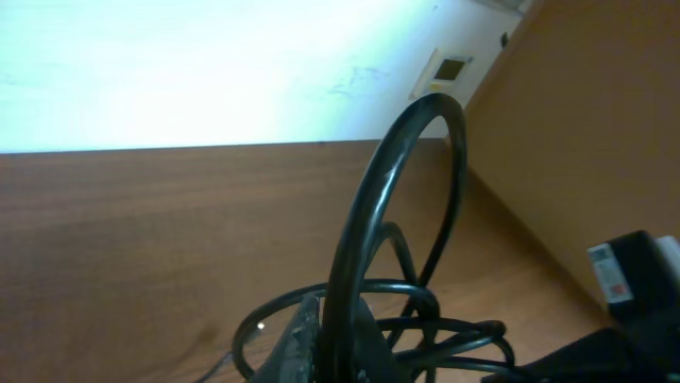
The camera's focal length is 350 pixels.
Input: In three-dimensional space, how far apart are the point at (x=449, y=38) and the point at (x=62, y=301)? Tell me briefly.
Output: It's about 82.9 cm.
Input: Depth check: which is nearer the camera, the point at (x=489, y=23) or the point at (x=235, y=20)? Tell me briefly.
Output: The point at (x=235, y=20), by the look of it.
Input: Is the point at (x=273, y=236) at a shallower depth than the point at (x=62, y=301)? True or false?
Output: false
